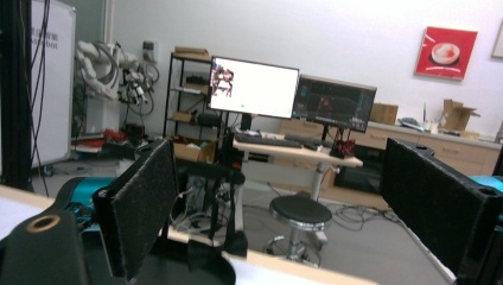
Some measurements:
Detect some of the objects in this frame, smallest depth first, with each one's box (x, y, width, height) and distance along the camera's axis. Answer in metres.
- black round stool: [265, 196, 67, 71]; 1.242 m
- black keyboard: [234, 134, 69, 14]; 1.624 m
- computer monitor: [208, 56, 91, 63]; 1.778 m
- computer monitor: [292, 75, 85, 58]; 1.837 m
- black keyboard: [285, 134, 47, 13]; 1.890 m
- white standing desk: [233, 140, 130, 89]; 1.951 m
- whiteboard: [31, 0, 45, 166]; 2.064 m
- wooden cabinet: [274, 120, 227, 88]; 2.289 m
- cardboard box: [370, 103, 29, 22]; 2.430 m
- cardboard box: [460, 131, 19, 9]; 2.471 m
- cardboard box: [441, 100, 39, 31]; 2.550 m
- red picture: [415, 27, 62, 53]; 2.672 m
- cardboard box: [173, 135, 44, 28]; 2.675 m
- cardboard box: [174, 46, 37, 16]; 3.076 m
- cardboard box: [184, 83, 25, 12]; 3.145 m
- cardboard box: [173, 112, 19, 10]; 3.166 m

